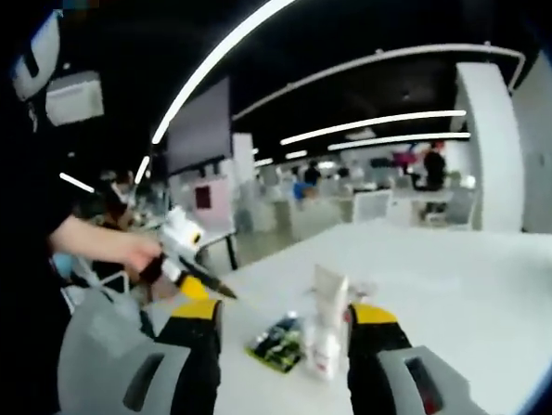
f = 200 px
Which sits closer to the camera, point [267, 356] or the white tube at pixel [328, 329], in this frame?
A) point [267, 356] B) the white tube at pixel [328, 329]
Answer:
B
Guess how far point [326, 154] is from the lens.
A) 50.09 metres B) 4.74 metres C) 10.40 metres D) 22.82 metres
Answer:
B
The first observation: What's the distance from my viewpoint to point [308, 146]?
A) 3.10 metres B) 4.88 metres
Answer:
B
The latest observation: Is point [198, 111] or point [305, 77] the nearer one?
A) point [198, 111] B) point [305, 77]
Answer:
A
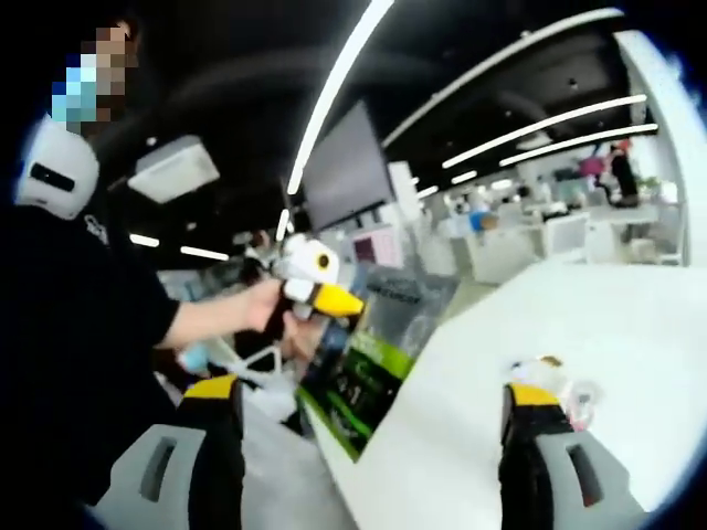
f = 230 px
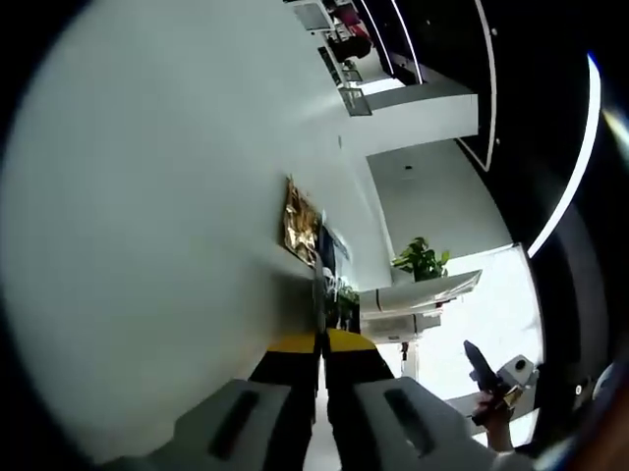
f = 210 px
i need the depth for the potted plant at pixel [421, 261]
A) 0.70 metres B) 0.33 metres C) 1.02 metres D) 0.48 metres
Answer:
C
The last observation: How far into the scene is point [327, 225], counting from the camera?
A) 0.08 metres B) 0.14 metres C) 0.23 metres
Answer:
C
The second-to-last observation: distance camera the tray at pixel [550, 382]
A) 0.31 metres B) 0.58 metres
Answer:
A
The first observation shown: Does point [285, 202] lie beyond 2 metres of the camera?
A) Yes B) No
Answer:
A
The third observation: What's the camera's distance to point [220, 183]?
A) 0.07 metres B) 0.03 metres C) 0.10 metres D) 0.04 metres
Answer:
C
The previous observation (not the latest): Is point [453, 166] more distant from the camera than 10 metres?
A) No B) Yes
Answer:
A
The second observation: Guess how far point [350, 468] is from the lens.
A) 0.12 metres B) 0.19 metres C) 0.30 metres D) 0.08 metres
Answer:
C
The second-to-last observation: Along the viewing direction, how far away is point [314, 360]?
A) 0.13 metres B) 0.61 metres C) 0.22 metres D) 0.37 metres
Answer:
C
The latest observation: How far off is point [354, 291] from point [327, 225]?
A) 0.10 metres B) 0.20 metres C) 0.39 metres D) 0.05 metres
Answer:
A
